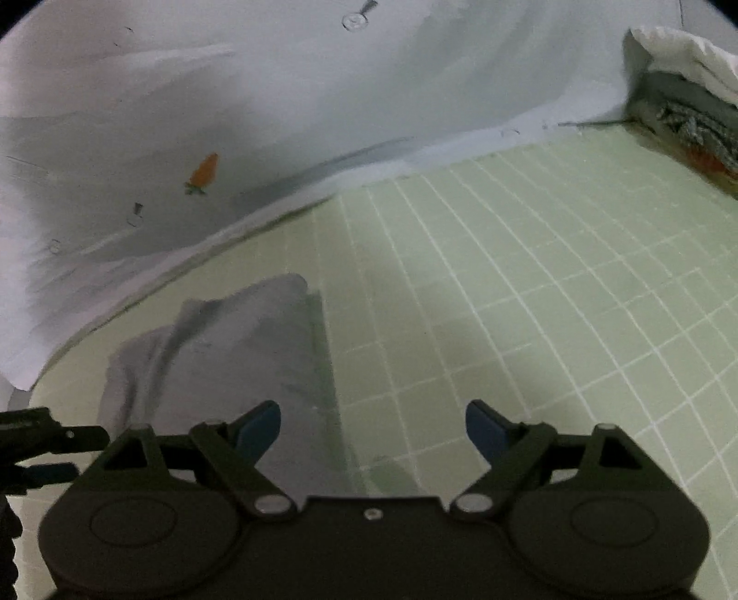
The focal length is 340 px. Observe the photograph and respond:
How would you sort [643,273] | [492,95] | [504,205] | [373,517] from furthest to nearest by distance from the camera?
1. [492,95]
2. [504,205]
3. [643,273]
4. [373,517]

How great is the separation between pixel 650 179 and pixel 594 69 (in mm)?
228

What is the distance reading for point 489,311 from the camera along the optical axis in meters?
0.24

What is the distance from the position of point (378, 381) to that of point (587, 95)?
0.56m

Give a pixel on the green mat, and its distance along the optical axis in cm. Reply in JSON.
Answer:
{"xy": [531, 277], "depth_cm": 25.3}

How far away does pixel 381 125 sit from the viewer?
1.281ft

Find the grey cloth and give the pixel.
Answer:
(222, 351)

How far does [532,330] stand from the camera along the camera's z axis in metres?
0.21

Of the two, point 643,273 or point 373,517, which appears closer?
point 373,517

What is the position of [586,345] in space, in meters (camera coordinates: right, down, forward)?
(0.134, 0.015, 0.196)

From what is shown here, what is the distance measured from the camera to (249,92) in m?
0.32

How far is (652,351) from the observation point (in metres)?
0.18

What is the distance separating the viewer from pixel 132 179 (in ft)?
1.11

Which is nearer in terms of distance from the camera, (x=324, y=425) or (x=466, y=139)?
(x=324, y=425)

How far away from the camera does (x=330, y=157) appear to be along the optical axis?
0.40 m

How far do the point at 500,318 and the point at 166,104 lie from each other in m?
0.43

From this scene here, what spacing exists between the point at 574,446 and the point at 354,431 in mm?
142

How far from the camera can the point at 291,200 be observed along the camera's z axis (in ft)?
1.38

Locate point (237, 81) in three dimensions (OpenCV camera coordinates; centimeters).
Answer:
(-16.6, -27.8, 30.3)
